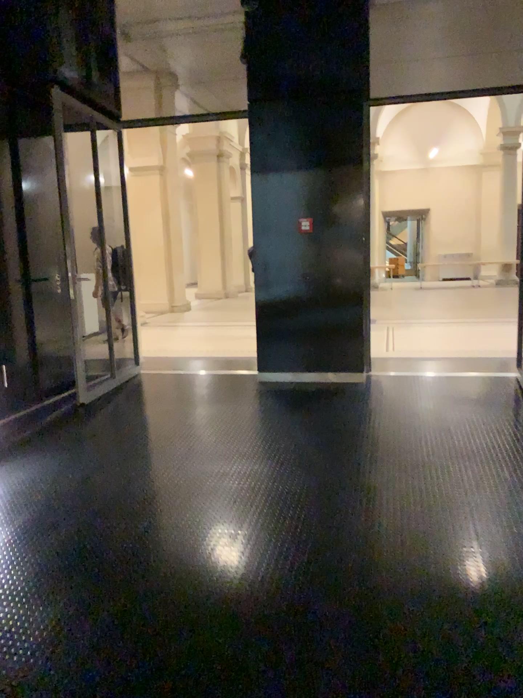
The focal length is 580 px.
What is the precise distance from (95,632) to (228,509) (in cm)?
102

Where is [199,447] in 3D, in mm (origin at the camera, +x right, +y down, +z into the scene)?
(-444, 697, 4039)

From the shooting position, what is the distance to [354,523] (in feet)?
9.57

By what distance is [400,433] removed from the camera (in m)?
4.07

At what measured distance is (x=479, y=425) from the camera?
13.6 ft

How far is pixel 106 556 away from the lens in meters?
2.73

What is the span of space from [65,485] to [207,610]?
62.2 inches

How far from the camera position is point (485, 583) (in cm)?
240

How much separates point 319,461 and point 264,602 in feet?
4.66

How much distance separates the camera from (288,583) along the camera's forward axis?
246cm

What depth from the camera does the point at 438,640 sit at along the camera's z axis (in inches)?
82.0

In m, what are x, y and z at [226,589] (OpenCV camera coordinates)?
(-0.15, 1.02, 2.44)

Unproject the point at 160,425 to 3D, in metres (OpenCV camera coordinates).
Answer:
(-0.80, 0.62, 4.58)

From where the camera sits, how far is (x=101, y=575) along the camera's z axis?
8.46ft

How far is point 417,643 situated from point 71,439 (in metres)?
3.13

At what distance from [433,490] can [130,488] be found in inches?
68.7

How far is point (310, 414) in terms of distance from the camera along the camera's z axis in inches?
180

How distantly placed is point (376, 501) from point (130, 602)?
139 cm
